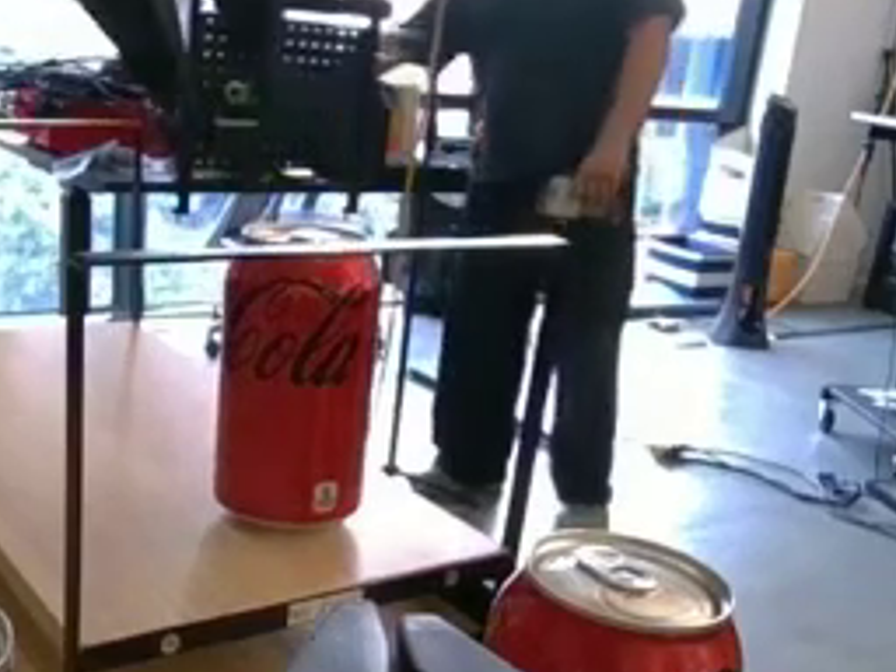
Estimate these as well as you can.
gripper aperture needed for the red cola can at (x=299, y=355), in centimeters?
approximately 6.3 centimeters
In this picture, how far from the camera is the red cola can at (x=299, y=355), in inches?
approximately 18.2 inches
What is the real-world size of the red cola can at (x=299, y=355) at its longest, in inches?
approximately 4.5 inches
